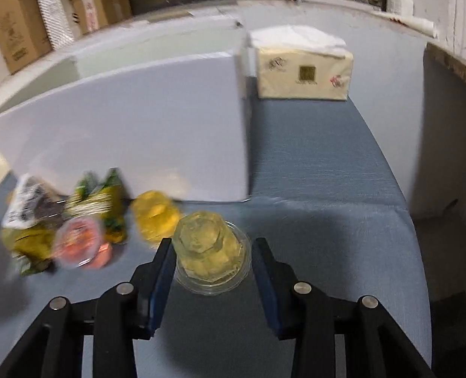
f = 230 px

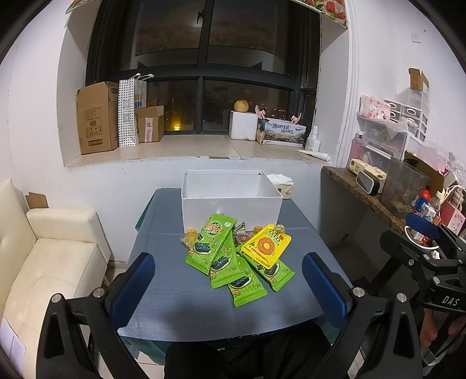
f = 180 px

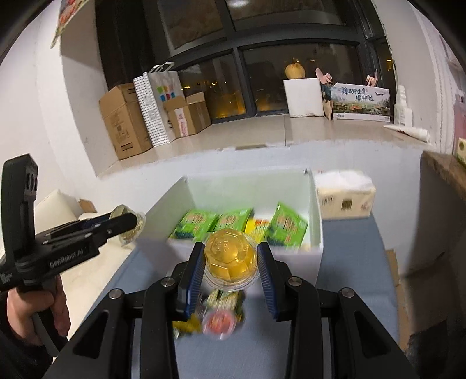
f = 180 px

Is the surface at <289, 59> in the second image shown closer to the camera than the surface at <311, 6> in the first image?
nope
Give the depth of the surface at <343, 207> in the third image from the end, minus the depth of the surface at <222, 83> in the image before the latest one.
-87.4 cm
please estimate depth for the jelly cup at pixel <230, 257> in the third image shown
about 10.9 cm
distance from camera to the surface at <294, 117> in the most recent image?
about 70.8 cm
